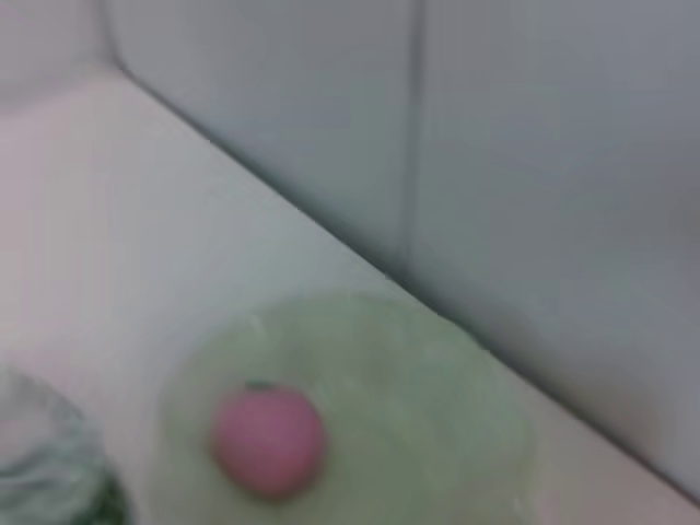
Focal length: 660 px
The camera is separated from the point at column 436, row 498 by 40 centimetres.
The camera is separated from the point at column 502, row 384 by 41 centimetres.
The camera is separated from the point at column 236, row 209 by 57 centimetres.
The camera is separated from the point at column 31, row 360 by 46 centimetres.
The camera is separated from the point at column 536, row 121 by 36 centimetres.
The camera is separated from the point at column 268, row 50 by 51 centimetres.
